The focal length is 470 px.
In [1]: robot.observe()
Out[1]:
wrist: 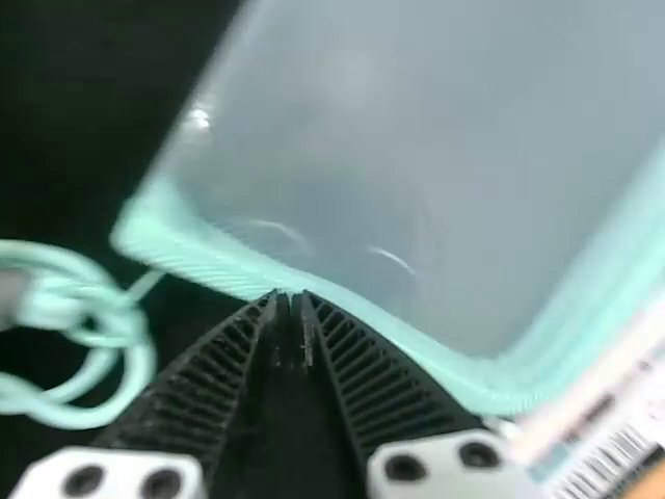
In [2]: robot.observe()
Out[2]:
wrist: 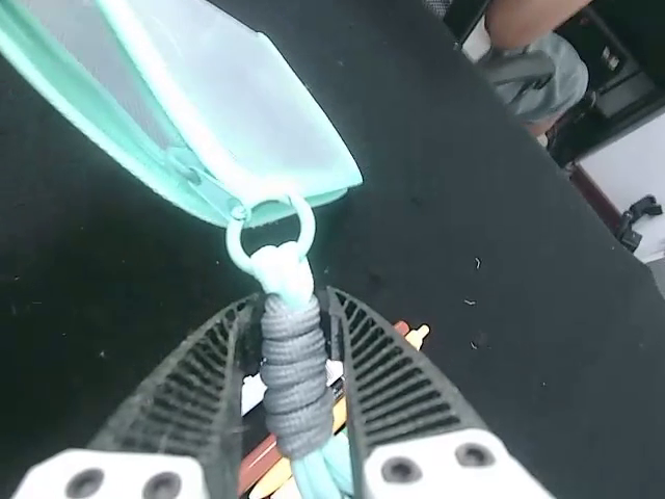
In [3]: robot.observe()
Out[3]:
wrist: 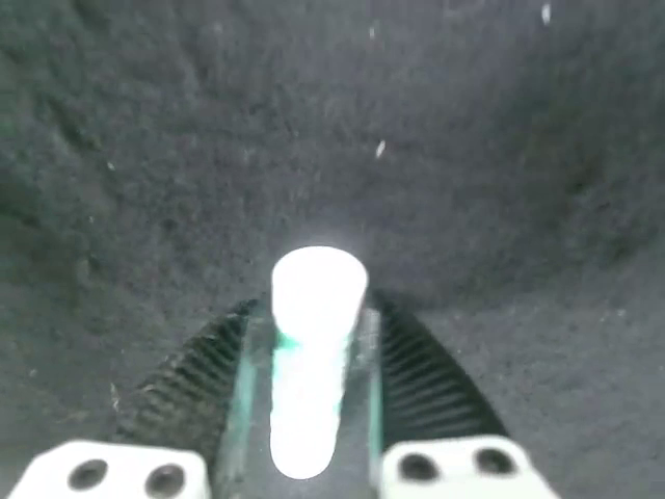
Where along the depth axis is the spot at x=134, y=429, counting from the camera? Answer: Approx. 8.4 cm
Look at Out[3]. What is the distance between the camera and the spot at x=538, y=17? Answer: Approx. 8.1 cm
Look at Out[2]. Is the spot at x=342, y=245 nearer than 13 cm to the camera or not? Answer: No
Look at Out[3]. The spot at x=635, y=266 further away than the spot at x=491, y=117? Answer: Yes
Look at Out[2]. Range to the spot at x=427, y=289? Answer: Approx. 33.2 cm
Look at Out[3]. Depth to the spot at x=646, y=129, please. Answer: Approx. 9.1 cm
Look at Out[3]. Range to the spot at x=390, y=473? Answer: Approx. 7.6 cm
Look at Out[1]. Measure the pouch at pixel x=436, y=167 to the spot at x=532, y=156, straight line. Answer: Approx. 2.7 cm
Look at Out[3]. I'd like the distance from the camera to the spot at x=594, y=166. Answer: Approx. 9.7 cm
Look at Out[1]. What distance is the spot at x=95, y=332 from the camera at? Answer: Approx. 13.8 cm
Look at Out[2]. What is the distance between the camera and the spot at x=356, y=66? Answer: Approx. 39.2 cm
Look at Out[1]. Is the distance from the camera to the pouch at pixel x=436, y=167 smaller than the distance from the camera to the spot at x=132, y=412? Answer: No
